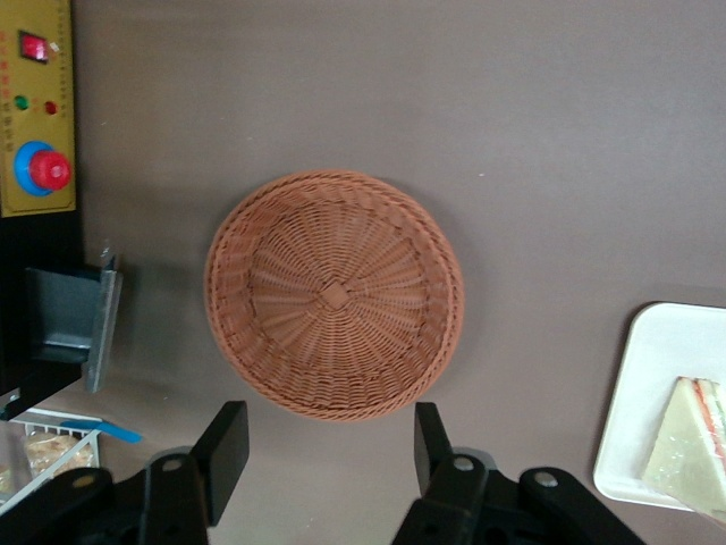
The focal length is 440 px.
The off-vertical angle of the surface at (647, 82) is 90°.
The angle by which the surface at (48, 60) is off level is 87°.
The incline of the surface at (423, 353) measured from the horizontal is 55°.
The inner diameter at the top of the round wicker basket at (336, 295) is 0.274 m.
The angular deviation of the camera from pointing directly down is 17°.
